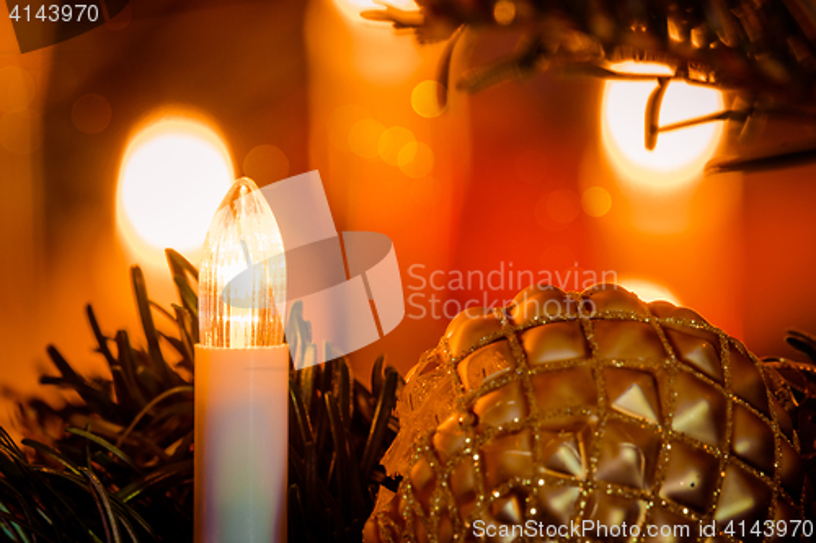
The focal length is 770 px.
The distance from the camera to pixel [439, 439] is 0.12 m.
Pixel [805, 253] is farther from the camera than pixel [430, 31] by 0.07 m.
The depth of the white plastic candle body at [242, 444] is 0.13 m.
